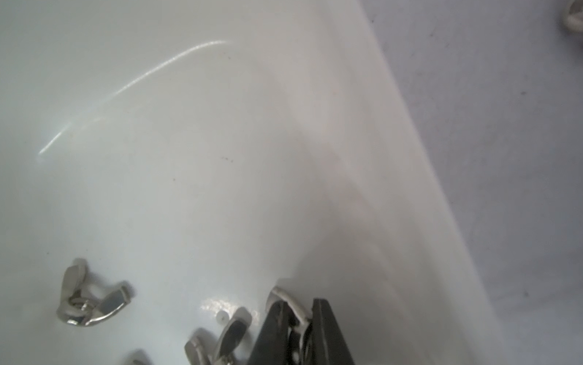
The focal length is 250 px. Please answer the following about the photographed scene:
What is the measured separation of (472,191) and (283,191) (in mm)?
76

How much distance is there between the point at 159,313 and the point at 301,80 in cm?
11.7

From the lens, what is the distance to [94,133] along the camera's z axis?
0.392ft

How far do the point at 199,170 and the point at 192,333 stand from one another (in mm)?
68

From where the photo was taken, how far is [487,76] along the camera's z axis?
3.56 inches

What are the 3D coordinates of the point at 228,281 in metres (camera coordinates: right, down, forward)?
(-0.028, 0.041, 0.111)

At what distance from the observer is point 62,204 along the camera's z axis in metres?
0.124

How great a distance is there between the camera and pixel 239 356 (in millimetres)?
111

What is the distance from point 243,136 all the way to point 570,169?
127mm

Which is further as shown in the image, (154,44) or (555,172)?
(154,44)

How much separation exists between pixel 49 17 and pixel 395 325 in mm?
206

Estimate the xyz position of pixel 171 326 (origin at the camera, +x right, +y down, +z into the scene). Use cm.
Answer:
(-5.5, 6.1, 11.7)

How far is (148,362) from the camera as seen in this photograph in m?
0.120

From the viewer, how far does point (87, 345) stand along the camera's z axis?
0.125 meters

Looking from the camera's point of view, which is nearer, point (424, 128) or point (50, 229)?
point (424, 128)

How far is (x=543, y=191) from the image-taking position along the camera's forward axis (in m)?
0.089

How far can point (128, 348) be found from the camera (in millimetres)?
121

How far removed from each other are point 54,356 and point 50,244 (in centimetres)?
5.1

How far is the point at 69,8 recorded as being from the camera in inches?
4.69

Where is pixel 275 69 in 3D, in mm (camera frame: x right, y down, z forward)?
(-7, -45, 103)

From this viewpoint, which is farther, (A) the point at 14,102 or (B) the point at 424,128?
(A) the point at 14,102
